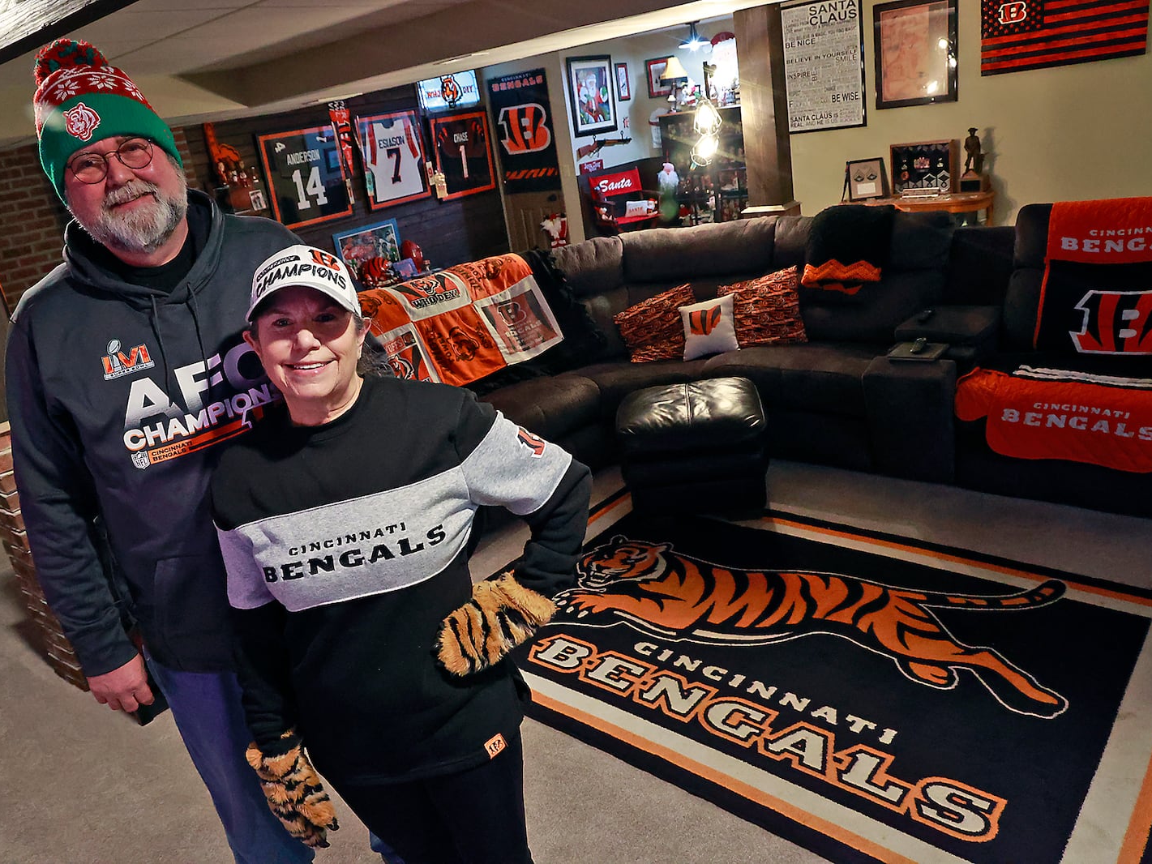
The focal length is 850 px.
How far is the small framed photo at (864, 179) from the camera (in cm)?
589.5
